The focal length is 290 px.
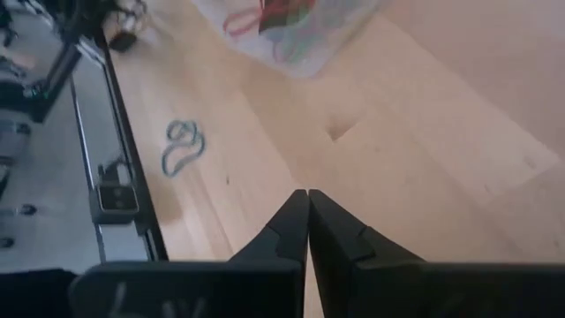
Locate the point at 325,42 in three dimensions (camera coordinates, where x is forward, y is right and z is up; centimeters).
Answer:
(25.5, 3.9, 10.3)

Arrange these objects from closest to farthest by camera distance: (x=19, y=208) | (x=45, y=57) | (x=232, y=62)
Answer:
(x=232, y=62) < (x=45, y=57) < (x=19, y=208)

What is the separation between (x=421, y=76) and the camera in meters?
0.20

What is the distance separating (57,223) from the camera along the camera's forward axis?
2.49 metres

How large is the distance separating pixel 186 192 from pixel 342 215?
0.28m

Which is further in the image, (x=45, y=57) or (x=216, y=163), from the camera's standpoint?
(x=45, y=57)

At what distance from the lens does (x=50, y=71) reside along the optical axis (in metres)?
0.63

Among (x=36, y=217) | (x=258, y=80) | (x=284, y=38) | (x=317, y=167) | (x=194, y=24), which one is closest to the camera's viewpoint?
(x=317, y=167)

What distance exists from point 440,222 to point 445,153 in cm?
4.5

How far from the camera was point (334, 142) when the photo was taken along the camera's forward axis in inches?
9.19

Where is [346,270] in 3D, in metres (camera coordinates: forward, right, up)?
(0.064, 0.015, -0.025)

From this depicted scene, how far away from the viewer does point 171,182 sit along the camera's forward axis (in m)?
0.35

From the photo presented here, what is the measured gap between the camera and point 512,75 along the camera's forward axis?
0.17 meters

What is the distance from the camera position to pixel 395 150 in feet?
0.67

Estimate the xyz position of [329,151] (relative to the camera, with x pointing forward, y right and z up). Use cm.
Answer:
(23.4, 3.9, 0.6)

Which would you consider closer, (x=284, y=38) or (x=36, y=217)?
(x=284, y=38)

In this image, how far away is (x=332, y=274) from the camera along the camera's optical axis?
7.5 centimetres

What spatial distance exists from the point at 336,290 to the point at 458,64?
18.7 cm

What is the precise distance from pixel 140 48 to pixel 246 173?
33.4 centimetres

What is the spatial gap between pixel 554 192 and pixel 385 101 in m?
0.11

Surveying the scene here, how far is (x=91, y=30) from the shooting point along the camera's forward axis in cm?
55.8

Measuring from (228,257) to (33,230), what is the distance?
3.47m

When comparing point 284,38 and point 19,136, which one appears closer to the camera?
point 284,38
